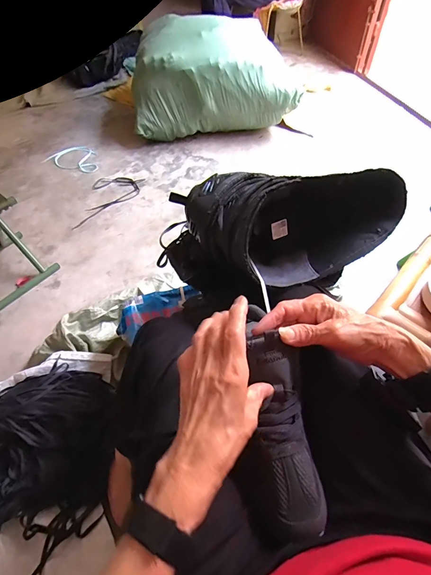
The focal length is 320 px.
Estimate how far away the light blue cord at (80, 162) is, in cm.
150.5
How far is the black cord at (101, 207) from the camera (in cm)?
131.0
